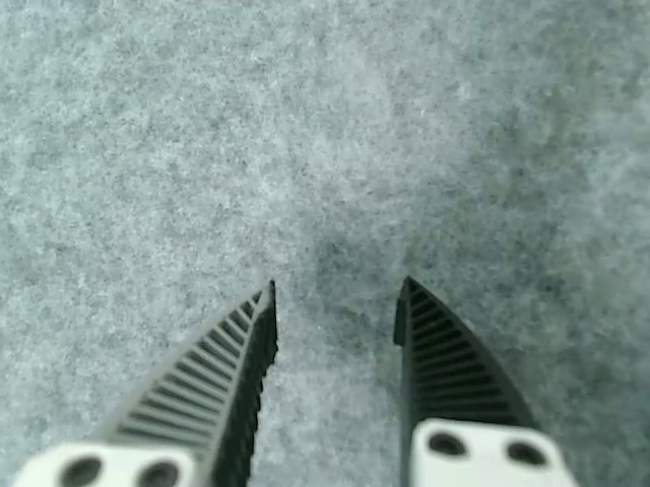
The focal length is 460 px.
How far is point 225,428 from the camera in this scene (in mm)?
80

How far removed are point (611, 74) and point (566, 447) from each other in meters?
0.095

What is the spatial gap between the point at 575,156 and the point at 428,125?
0.038 meters

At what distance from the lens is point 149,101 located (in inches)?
5.72

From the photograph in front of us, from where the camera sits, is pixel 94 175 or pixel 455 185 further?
pixel 94 175

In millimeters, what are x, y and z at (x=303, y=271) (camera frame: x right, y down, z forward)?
(-3, 9, 131)

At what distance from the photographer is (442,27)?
0.421 ft

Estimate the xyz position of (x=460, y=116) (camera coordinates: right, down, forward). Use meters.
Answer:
(0.039, -0.033, 0.125)

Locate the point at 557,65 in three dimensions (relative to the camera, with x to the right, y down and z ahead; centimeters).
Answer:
(6.3, -4.5, 12.2)

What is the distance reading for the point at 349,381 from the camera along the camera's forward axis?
0.126 m

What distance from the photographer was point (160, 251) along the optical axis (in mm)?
140

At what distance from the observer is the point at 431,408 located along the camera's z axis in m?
0.083

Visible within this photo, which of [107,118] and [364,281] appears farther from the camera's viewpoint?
[107,118]

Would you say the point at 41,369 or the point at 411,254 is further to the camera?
the point at 41,369

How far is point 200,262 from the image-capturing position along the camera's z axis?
137 millimetres

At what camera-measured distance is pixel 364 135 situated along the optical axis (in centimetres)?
13.0

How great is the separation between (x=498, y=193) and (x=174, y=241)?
0.093 m

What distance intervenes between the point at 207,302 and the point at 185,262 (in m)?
0.014

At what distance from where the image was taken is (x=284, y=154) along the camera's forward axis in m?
0.135

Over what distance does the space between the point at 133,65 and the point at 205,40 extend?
25mm

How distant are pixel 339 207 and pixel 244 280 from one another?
0.035 m
